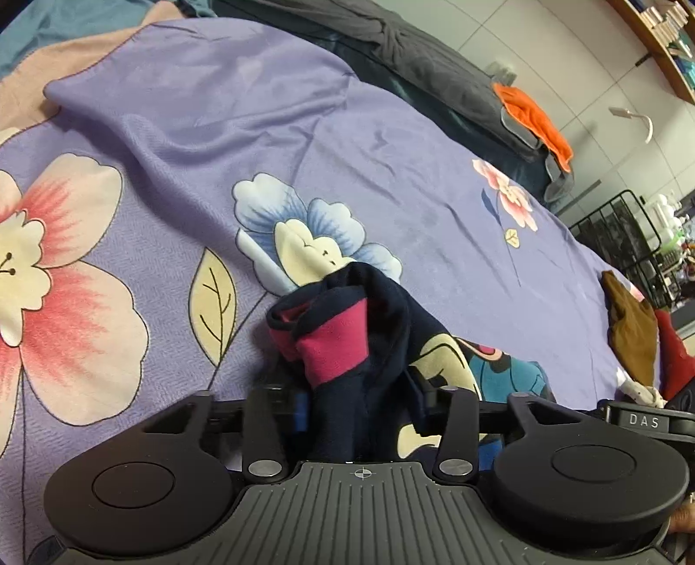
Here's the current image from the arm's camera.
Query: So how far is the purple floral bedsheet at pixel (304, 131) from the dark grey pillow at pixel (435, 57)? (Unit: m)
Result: 0.748
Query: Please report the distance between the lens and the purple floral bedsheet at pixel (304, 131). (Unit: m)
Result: 0.246
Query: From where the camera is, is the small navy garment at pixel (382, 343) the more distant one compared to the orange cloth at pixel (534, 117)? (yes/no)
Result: No.
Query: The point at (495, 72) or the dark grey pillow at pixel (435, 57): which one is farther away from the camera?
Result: point at (495, 72)
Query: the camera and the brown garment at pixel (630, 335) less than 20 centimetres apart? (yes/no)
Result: No.
